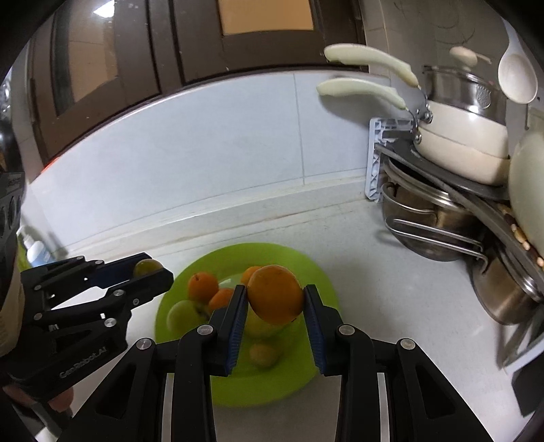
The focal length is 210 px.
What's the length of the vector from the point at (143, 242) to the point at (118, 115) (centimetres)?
It comes to 25 cm.
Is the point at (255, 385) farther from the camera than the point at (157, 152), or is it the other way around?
The point at (157, 152), by depth.
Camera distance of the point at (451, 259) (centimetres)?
I'd estimate 24 cm.
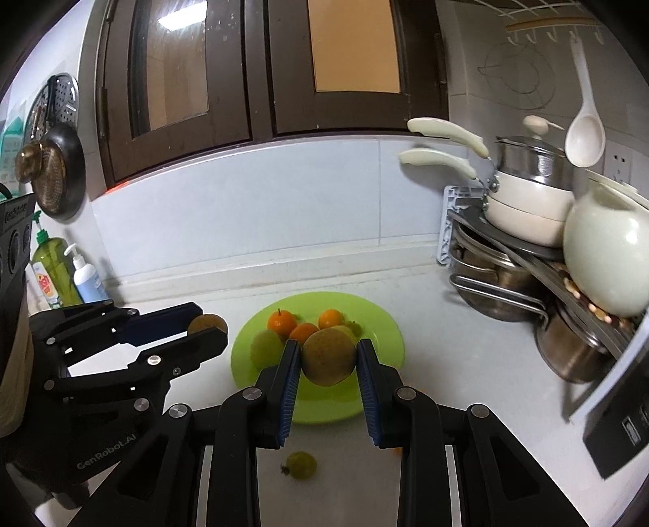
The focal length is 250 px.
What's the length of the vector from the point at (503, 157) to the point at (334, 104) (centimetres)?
It comes to 30 cm.
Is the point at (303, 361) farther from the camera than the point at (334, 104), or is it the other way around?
The point at (334, 104), by depth.
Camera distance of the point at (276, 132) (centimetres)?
I'd estimate 39 cm.
